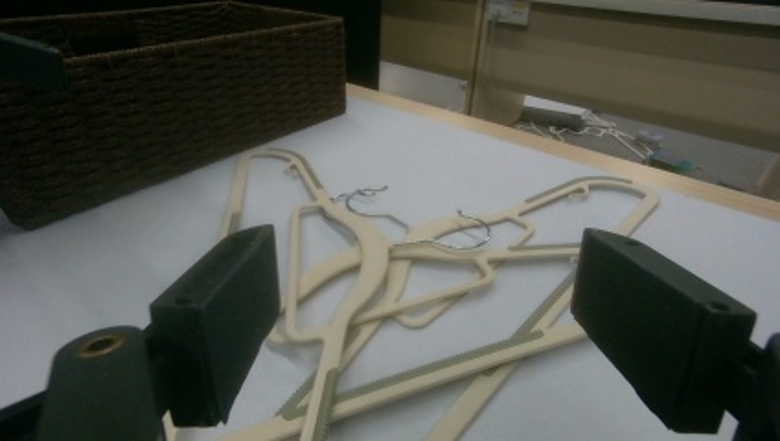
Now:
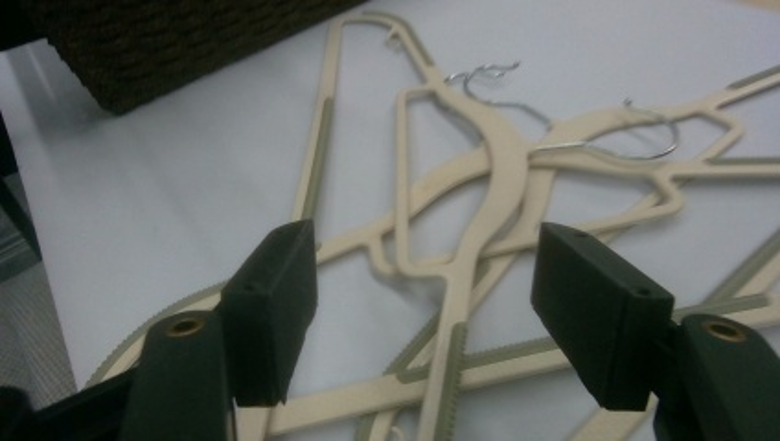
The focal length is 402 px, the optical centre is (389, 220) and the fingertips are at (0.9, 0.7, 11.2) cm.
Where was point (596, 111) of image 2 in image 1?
[440, 218]
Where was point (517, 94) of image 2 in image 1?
[386, 208]
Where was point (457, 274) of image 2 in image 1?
[332, 335]
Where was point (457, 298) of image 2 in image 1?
[331, 351]
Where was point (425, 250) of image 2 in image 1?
[309, 323]
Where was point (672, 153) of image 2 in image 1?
[487, 243]
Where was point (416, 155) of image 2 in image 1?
[306, 254]
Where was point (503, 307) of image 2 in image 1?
[368, 358]
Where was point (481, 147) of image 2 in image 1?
[355, 246]
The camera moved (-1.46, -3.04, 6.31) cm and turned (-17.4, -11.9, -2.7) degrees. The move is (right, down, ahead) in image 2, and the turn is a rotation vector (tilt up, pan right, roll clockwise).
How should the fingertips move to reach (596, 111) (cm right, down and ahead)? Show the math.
Match in image 1: (440, 218)
Lens distortion: small
With the camera's turn undone = (440, 218) rotated by (17.4, 11.9, 2.7) degrees = (537, 93)
Parallax in x = 537 - 596 = -59 px
Pixels from centre = 537 - 389 = 148 px
Depth = (focal length * move right - pixels from centre * move ahead) / parallax = (402 * (-1.46) - 148 * 6.31) / (-59) = (-586.92 - 933.88) / (-59) = -1520.8 / (-59) = 25.8 cm
Right of the camera ≈ 13.5 cm
Down from the camera ≈ -7.1 cm
Offset = (right, down, depth) - fingertips = (13.5, -7.1, 25.8) - (0.9, 0.7, 11.2) = (12.6, -7.8, 14.6) cm
Between the fingers? no
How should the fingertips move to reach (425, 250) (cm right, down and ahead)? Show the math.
Match in image 1: (309, 323)
Lens distortion: small
With the camera's turn undone = (309, 323) rotated by (17.4, 11.9, 2.7) degrees = (393, 196)
Parallax in y = 196 - 250 = -54 px
Pixels from centre = 196 - 220 = -24 px
Depth = (focal length * move down - pixels from centre * move ahead) / parallax = (402 * (-3.04) - (-24) * 6.31) / (-54) = (-1222.08 - (-151.44)) / (-54) = -1070.64 / (-54) = 19.8 cm
Right of the camera = (x - centre x) * depth / focal length = (425 - 389) * 19.8 / 402 = 1.8 cm
Down from the camera = (y - centre y) * depth / focal length = (250 - 220) * 19.8 / 402 = 1.5 cm
Offset = (right, down, depth) - fingertips = (1.8, 1.5, 19.8) - (0.9, 0.7, 11.2) = (0.9, 0.8, 8.6) cm
Between the fingers? no
